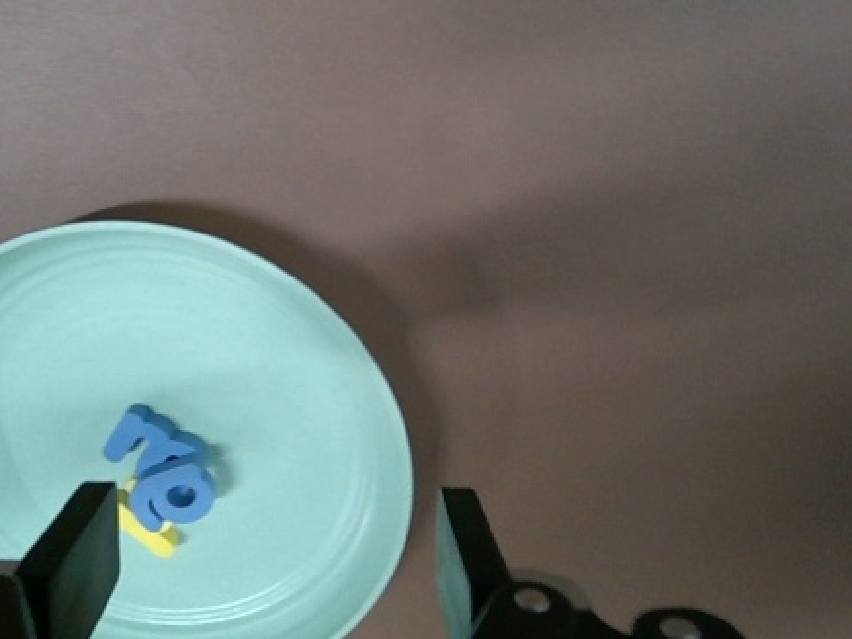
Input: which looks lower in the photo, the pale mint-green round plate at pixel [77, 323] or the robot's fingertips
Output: the robot's fingertips
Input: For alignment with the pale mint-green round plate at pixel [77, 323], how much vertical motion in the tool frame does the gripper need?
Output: up 26mm
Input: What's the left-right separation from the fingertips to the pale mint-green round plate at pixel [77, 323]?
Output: left 83mm
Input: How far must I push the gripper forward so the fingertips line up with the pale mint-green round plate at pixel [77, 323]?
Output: approx. 123mm
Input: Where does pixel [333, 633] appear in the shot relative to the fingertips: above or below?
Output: below
